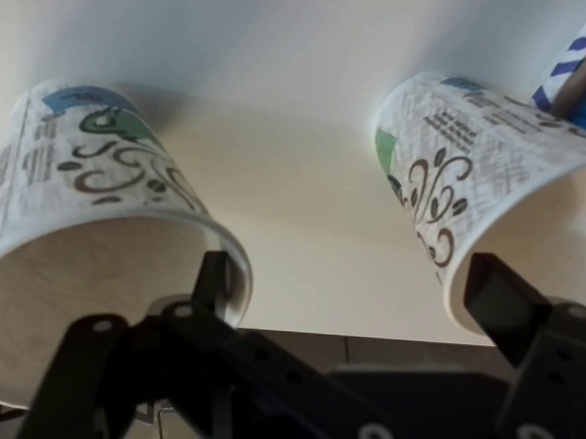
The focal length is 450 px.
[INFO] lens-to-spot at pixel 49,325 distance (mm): 160
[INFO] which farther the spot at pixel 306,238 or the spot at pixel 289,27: spot at pixel 306,238
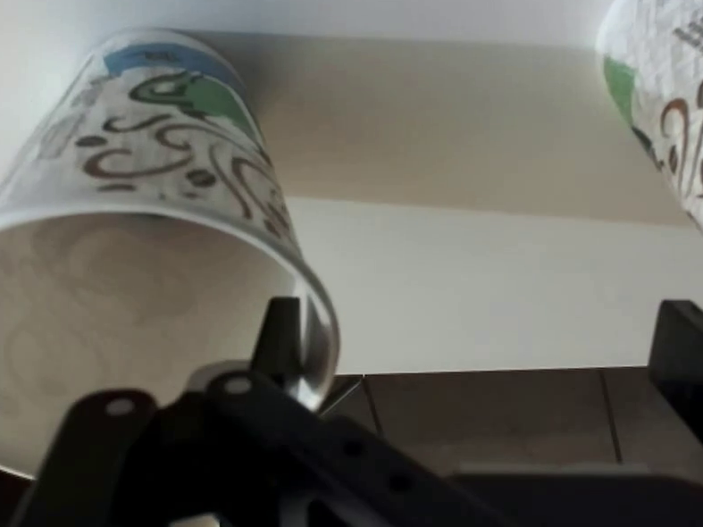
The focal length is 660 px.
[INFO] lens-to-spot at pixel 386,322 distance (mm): 300
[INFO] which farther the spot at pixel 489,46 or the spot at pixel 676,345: spot at pixel 489,46
